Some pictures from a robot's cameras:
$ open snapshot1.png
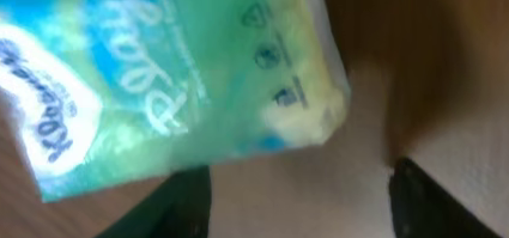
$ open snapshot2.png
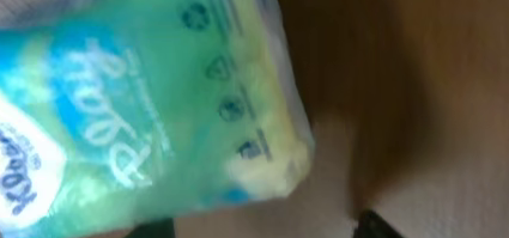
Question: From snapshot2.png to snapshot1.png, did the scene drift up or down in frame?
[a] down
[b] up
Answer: b

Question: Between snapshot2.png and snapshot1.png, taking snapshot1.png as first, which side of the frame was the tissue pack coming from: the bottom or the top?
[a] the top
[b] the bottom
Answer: a

